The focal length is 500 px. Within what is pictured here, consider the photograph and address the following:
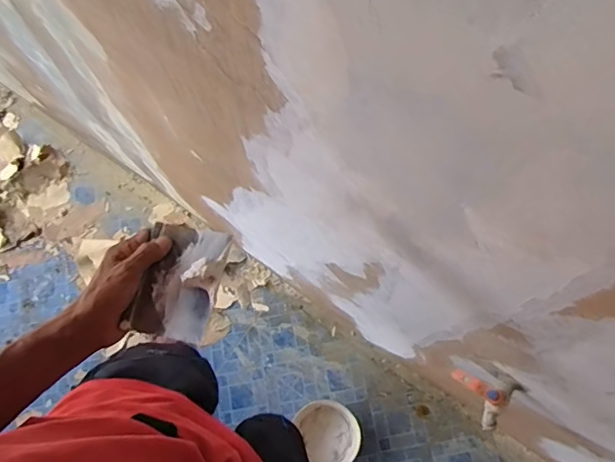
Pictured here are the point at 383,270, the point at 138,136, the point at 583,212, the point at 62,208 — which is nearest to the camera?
the point at 583,212

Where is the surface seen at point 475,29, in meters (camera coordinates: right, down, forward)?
(0.094, -0.113, 0.280)

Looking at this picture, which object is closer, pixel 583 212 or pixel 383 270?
pixel 583 212

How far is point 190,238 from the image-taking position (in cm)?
53.3

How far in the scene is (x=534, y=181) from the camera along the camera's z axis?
0.36m

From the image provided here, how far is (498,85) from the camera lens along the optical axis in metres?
0.30

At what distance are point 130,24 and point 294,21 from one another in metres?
0.31

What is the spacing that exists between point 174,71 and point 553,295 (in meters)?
0.51

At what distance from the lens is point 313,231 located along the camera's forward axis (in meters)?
0.86

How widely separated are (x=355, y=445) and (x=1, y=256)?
126.8 cm

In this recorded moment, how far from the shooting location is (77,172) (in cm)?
169.0

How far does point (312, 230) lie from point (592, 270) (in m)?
0.50

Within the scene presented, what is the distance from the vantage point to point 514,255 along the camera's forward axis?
0.47 meters

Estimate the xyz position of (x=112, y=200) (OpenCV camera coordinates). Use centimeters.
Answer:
(-65.5, -10.2, 167.2)

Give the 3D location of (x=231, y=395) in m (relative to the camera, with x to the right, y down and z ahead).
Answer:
(-0.220, 0.477, 1.446)

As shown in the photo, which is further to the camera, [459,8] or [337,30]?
[337,30]

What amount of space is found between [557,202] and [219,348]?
4.179 feet

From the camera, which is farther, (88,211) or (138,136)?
(88,211)

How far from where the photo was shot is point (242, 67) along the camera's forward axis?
1.665 feet

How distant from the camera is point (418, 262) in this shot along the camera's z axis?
65.8 centimetres

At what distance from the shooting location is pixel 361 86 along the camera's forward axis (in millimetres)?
395

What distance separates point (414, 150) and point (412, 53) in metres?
0.12

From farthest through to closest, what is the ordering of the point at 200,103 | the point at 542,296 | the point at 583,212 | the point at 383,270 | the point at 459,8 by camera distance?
the point at 383,270
the point at 200,103
the point at 542,296
the point at 583,212
the point at 459,8
